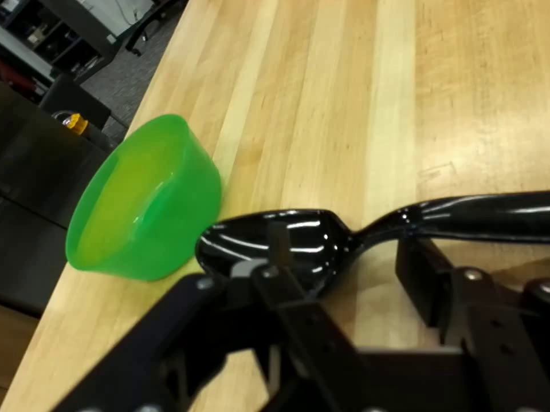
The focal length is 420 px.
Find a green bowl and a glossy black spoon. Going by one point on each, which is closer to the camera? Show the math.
Green bowl: at (189, 201), depth ~ 25.6 cm
Glossy black spoon: at (522, 214), depth ~ 13.2 cm
Compare the depths: 13.2 < 25.6
Answer: glossy black spoon
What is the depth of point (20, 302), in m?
2.071
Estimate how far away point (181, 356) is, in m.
0.095
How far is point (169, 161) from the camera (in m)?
0.334
